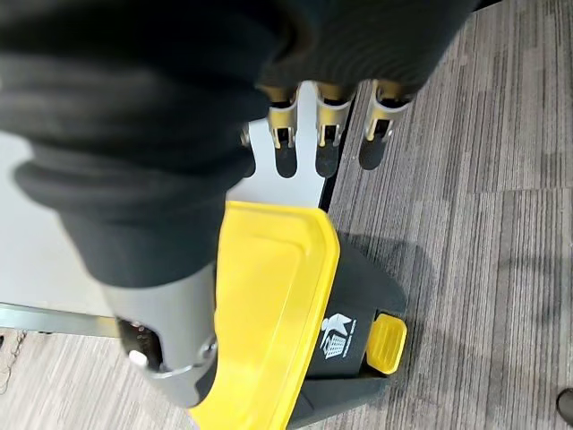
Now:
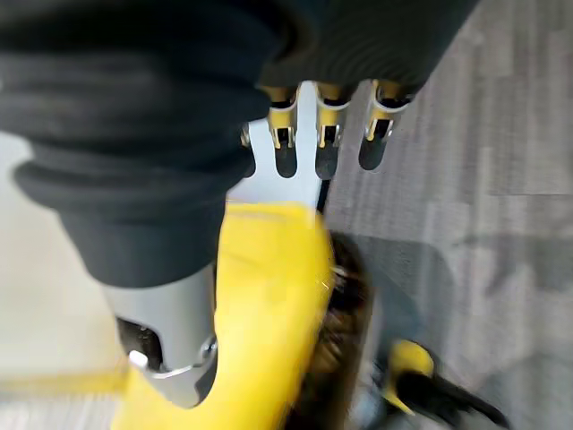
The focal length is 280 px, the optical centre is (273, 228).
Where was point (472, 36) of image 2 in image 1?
[458, 57]
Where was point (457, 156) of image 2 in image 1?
[442, 160]
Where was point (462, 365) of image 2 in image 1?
[440, 339]
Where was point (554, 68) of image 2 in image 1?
[526, 83]
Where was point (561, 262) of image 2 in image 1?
[527, 249]
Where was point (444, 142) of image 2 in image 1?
[431, 149]
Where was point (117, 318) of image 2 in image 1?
on the gripper
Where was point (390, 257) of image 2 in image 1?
[382, 249]
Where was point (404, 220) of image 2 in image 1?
[395, 217]
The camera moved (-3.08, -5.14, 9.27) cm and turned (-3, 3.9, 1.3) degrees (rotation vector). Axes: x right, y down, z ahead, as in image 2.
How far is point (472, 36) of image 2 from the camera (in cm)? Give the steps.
Match in image 1: (458, 57)
Lens distortion: small
Without the rotation = (458, 57) rotated by (3, -3.9, -1.3) degrees = (433, 40)
Disparity in x = 433 - 472 = -39 px
Pixels from centre = 433 - 273 = 160 px
Depth = (focal length * move right - pixels from centre * move ahead) / disparity = (280 * (-3.08) - 160 * 9.27) / (-39) = (-862.4 - 1483.2) / (-39) = -2345.6 / (-39) = 60.1 cm
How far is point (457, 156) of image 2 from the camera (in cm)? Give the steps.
Match in image 1: (442, 160)
Lens distortion: small
Without the rotation = (442, 160) rotated by (3, -3.9, -1.3) degrees = (417, 144)
Disparity in x = 417 - 457 = -40 px
Pixels from centre = 417 - 273 = 144 px
Depth = (focal length * move right - pixels from centre * move ahead) / disparity = (280 * (-3.08) - 144 * 9.27) / (-40) = (-862.4 - 1334.88) / (-40) = -2197.28 / (-40) = 54.9 cm
